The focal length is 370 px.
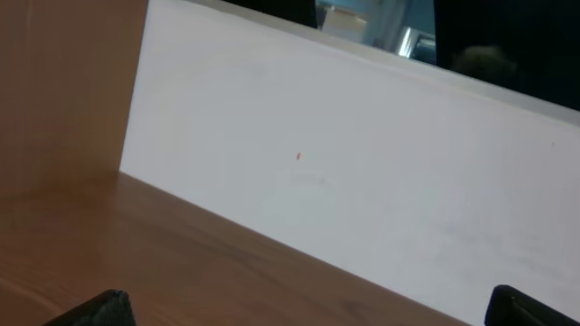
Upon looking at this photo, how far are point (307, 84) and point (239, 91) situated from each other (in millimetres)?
126

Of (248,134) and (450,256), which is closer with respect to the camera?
(450,256)

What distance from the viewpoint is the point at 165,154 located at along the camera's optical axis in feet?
2.45

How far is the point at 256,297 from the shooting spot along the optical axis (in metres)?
0.52

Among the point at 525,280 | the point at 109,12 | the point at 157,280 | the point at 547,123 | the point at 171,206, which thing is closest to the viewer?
the point at 157,280

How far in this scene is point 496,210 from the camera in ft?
1.88

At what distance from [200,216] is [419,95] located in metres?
0.44

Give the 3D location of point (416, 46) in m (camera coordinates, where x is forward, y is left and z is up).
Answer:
(0.605, -0.206, 0.189)

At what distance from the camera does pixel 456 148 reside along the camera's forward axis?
579 millimetres

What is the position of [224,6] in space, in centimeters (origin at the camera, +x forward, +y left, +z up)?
(66.5, 11.4, 27.4)

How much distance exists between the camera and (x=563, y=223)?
1.795ft

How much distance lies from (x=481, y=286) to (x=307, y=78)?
1.484 ft

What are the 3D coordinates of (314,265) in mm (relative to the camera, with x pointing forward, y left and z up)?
(655, -43, -183)

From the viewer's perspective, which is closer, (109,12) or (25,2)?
(25,2)

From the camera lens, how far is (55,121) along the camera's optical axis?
1.981ft

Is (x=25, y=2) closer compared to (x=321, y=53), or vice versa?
(x=25, y=2)

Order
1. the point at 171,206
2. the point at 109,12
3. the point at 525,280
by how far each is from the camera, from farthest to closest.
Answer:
the point at 171,206
the point at 109,12
the point at 525,280

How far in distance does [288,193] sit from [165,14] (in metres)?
0.40

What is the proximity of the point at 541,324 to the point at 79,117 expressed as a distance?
715mm

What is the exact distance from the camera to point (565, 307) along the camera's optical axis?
1.848 ft

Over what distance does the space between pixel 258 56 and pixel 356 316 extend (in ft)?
1.49

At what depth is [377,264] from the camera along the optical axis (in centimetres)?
64.8

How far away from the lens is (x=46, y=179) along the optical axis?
0.63 metres
